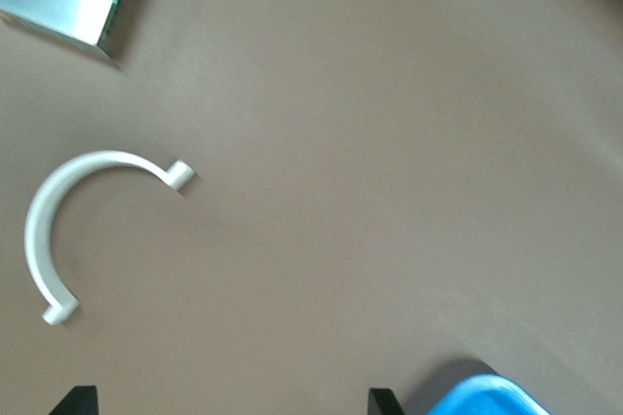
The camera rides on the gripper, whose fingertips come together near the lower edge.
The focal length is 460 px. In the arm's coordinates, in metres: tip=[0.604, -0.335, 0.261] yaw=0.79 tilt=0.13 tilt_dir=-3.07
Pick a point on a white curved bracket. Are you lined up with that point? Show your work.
White curved bracket: at (46, 201)
Spot straight below the gripper: (278, 303)
Gap right in the picture ~ -0.218 m
Gap up in the picture ~ 0.099 m
Picture right, in the arm's axes = (cos(yaw), sin(yaw)) = (cos(0.79), sin(0.79)) = (0.704, 0.710)
Picture up, in the arm's axes = (-sin(yaw), cos(yaw)) = (-0.710, 0.704)
Move = gap right * picture right + gap up * picture up = -0.218 * (0.704, 0.710) + 0.099 * (-0.710, 0.704) = (-0.224, -0.085) m
New position = tip + move = (0.604, -0.335) + (-0.224, -0.085) = (0.380, -0.420) m
Length of the move = sqrt((-0.224)**2 + (-0.085)**2) = 0.240 m
Lined up (within 0.02 m)? 0.240 >= 0.02, so no
